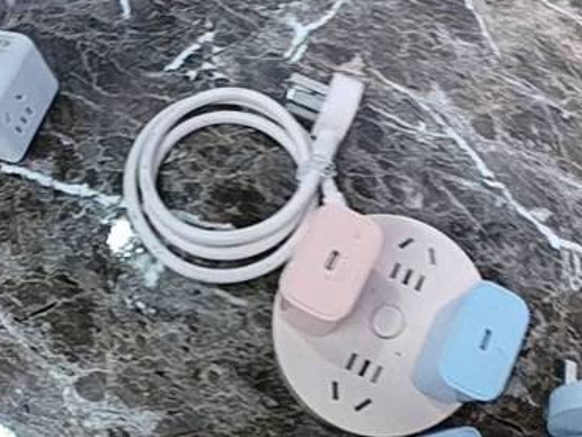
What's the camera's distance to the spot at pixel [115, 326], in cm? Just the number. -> 25
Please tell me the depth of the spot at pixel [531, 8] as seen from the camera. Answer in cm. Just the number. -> 34
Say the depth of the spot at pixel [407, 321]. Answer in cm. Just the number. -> 23
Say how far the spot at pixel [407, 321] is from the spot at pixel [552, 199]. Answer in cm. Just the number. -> 13
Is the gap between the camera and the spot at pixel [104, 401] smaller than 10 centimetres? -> no
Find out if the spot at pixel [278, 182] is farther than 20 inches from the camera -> no
